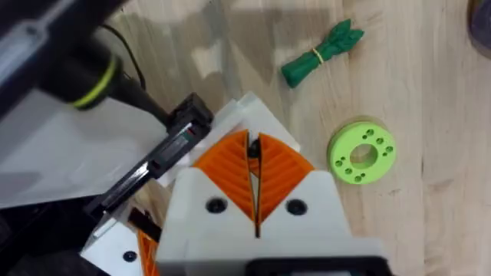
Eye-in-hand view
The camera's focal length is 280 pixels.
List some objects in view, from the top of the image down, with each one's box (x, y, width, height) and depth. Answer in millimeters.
- green asparagus bundle: [282, 19, 82, 69], 321 mm
- lime green round disc: [328, 122, 68, 63], 379 mm

